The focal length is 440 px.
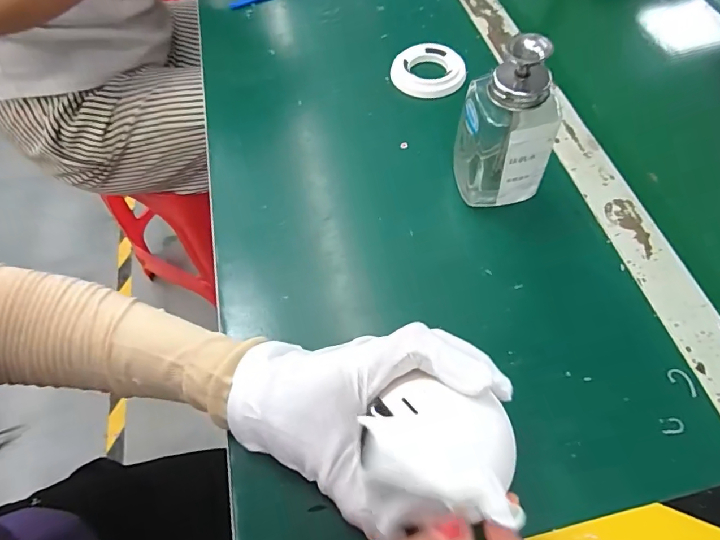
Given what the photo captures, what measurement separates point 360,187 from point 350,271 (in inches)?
3.28

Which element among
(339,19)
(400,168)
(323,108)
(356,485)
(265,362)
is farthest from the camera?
(339,19)

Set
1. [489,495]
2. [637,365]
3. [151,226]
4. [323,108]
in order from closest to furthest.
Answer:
[489,495]
[637,365]
[323,108]
[151,226]

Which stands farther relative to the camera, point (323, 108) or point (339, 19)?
point (339, 19)

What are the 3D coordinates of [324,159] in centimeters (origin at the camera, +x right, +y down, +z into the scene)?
(-3.2, -9.8, 39.6)

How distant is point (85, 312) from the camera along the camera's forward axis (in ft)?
0.920

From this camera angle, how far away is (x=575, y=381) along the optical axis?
28.6 centimetres

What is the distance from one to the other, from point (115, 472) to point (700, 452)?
1.660ft

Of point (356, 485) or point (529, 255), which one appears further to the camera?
point (529, 255)

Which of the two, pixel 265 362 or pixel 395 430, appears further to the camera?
pixel 265 362

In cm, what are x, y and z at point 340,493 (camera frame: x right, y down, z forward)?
(-0.9, 10.7, 21.3)

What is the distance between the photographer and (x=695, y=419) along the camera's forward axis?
27.2 cm

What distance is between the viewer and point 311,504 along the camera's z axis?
0.842 feet

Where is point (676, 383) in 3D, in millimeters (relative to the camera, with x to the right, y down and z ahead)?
(202, 73, 284)

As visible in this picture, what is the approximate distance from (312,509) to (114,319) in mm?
167

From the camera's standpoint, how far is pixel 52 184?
5.135 ft

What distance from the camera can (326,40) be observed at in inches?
18.99

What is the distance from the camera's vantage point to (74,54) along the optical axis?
62.3 cm

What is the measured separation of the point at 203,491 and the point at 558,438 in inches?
14.55

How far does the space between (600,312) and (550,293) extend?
35 millimetres

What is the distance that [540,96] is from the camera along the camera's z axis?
28.6cm

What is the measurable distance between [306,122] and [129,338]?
0.255 m

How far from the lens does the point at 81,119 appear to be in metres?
0.656
